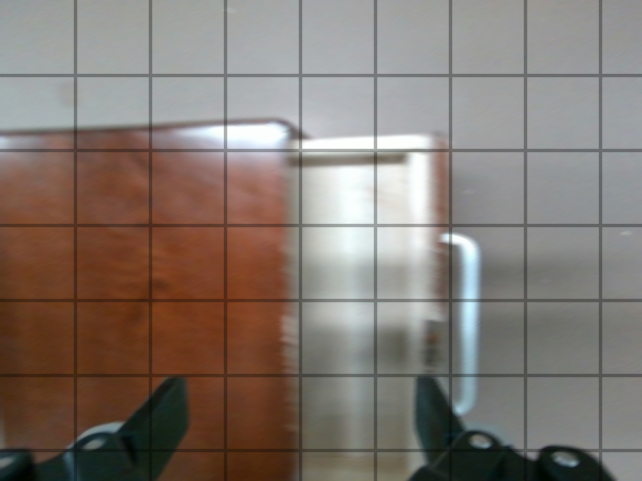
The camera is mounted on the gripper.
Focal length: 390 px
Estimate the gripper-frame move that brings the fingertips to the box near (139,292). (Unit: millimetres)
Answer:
Left by 130 mm, up by 15 mm, forward by 131 mm
